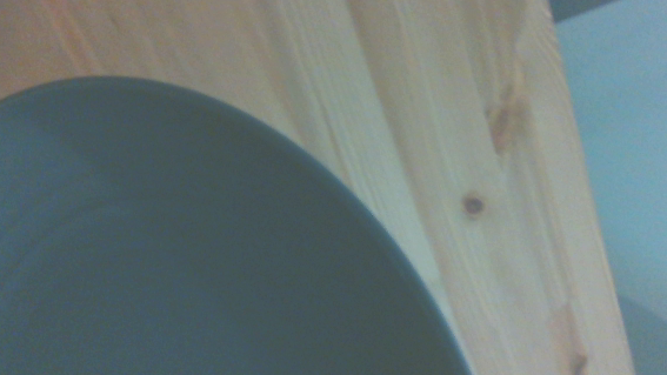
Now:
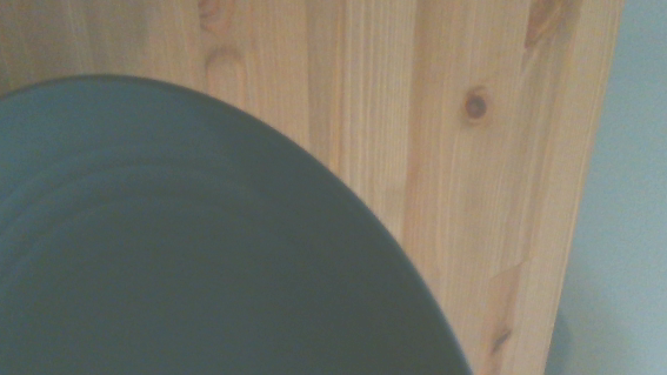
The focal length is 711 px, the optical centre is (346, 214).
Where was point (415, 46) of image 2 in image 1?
[410, 186]
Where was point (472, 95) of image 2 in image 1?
[467, 199]
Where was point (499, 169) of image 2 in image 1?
[514, 241]
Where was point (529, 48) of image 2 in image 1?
[501, 153]
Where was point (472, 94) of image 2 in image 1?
[467, 198]
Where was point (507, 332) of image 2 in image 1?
[582, 358]
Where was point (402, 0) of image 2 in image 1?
[390, 163]
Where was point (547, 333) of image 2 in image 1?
[623, 351]
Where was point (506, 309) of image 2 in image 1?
[572, 341]
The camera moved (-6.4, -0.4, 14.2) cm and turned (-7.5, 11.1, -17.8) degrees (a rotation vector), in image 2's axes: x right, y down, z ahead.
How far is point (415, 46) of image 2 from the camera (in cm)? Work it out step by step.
In image 1: (410, 186)
Lens distortion: small
With the camera's turn undone = (410, 186) rotated by (7.5, -11.1, 17.8) degrees = (294, 93)
Parallax in x = 294 − 415 = -121 px
Pixels from centre = 294 − 346 = -52 px
Depth = (focal length × move right − pixels from centre × move ahead) / parallax = (711 × (-6.4) − (-52) × 14.2) / (-121) = (-4550.4 − (-738.4)) / (-121) = -3812 / (-121) = 31.5 cm
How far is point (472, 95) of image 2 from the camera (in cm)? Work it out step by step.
In image 1: (467, 199)
Lens distortion: small
With the camera's turn undone = (467, 199) rotated by (7.5, -11.1, 17.8) degrees = (344, 124)
Parallax in x = 344 − 472 = -128 px
Pixels from centre = 344 − 346 = -2 px
Depth = (focal length × move right − pixels from centre × move ahead) / parallax = (711 × (-6.4) − (-2) × 14.2) / (-128) = (-4550.4 − (-28.4)) / (-128) = -4522 / (-128) = 35.3 cm
